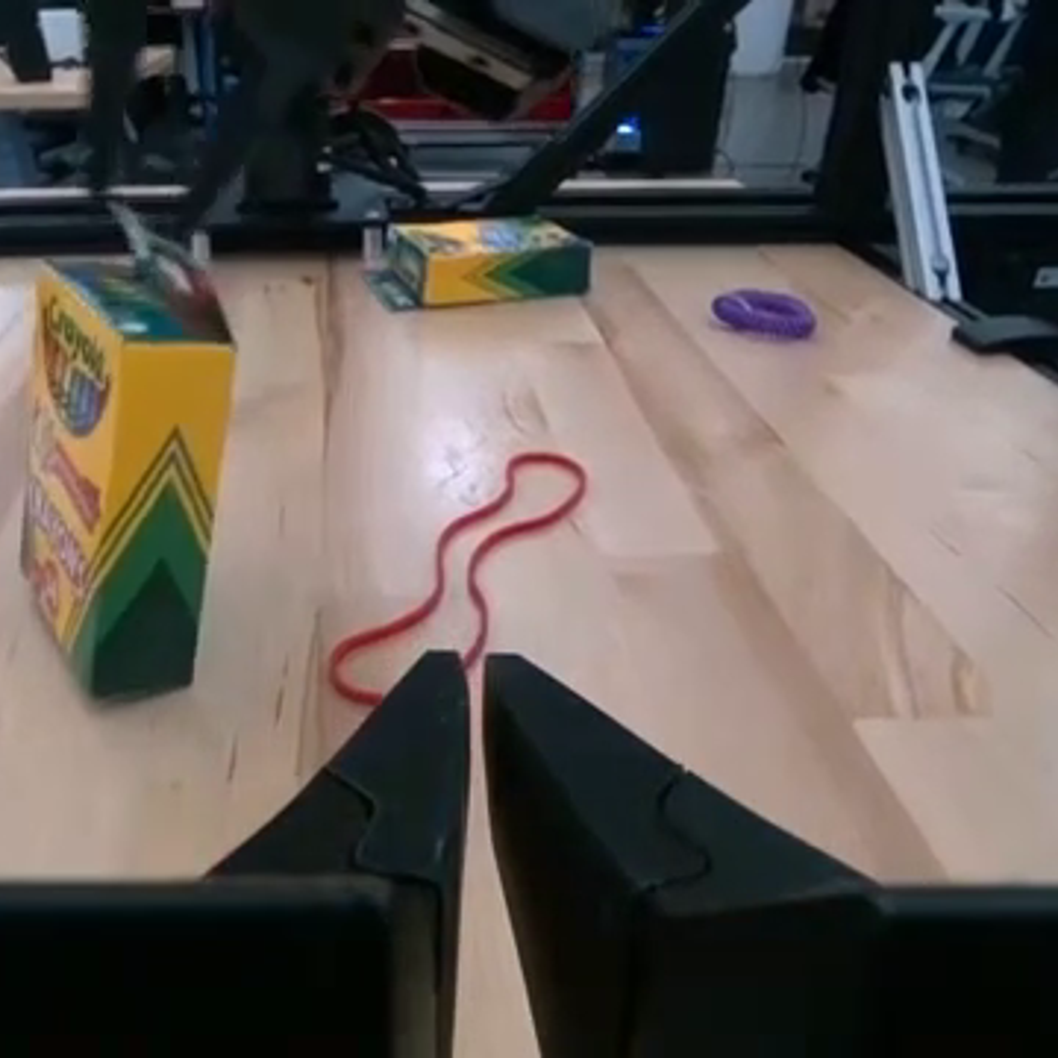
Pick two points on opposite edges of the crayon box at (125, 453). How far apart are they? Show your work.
Real span ≈ 10.7 cm
Edge pixels: (108, 696), (139, 271)
Span in pixels = sqrt((139 - 108)^2 + (696 - 271)^2) = 426 px
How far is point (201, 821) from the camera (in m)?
0.221
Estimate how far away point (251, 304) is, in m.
0.521
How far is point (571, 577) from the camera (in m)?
0.303
